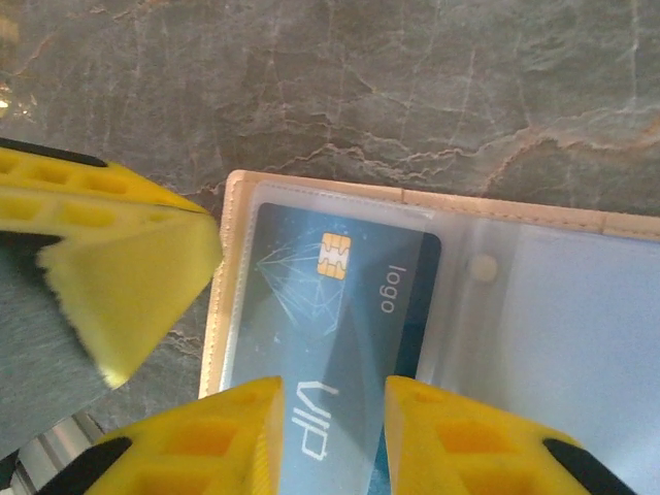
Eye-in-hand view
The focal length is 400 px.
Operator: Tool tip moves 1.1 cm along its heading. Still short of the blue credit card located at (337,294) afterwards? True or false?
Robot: True
